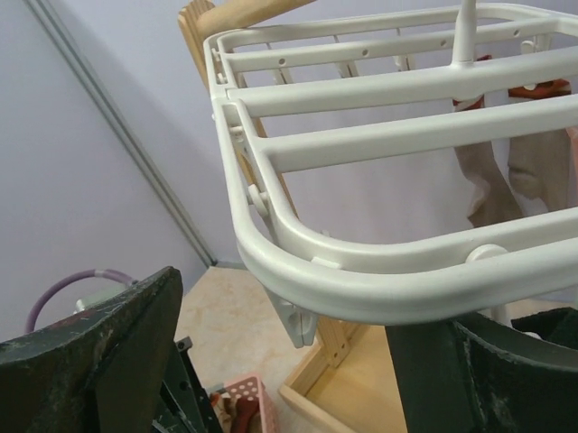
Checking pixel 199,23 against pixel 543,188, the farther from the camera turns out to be pixel 543,188.
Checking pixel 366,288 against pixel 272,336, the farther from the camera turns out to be pixel 272,336.
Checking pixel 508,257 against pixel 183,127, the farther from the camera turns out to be pixel 183,127.
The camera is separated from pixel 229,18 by 34 centimetres.
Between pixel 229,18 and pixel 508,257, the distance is 33 centimetres.
